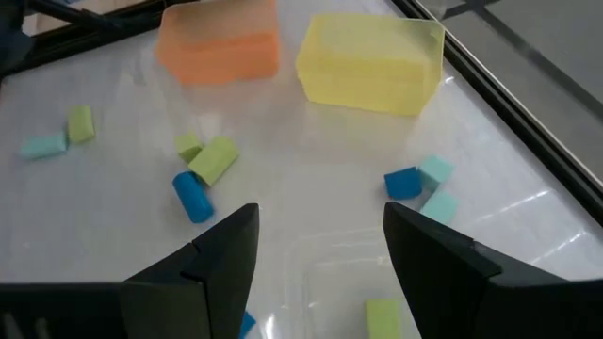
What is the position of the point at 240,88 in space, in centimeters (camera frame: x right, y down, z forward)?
(-9.4, -12.6, 48.9)

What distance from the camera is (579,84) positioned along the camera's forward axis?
1487 mm

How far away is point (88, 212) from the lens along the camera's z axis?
409mm

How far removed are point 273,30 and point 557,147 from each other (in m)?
0.402

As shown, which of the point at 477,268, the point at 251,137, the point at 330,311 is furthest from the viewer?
the point at 251,137

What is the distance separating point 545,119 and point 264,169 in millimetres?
1558

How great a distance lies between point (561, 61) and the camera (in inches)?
61.74

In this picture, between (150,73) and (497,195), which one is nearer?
(497,195)

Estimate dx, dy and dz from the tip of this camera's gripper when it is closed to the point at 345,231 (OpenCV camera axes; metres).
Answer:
(0.043, 0.056, 0.253)

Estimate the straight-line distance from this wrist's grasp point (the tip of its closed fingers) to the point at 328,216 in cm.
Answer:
26.8

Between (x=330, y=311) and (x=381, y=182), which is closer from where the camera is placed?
(x=330, y=311)

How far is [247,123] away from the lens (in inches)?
17.87

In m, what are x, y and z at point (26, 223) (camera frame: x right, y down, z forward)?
(-0.369, 0.075, 0.410)

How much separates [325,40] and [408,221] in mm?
436

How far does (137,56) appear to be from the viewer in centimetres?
55.6

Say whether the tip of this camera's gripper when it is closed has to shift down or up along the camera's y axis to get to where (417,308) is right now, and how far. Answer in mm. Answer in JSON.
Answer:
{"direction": "down", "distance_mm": 22}

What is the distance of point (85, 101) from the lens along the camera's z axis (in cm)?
51.3

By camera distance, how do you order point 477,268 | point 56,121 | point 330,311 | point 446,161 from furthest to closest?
point 56,121 > point 446,161 > point 330,311 > point 477,268

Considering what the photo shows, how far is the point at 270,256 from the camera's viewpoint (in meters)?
0.356

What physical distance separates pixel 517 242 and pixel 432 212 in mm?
96

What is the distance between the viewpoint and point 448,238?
0.078 meters

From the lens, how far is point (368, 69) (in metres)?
0.482

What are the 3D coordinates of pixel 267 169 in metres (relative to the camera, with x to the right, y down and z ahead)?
(-0.044, 0.001, 0.413)

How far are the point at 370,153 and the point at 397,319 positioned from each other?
202 mm

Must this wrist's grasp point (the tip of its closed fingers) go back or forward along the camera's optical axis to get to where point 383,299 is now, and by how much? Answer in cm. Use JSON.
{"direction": "forward", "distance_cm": 18.5}

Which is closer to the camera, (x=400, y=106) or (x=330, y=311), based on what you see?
(x=330, y=311)

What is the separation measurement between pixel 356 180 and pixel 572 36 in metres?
2.013
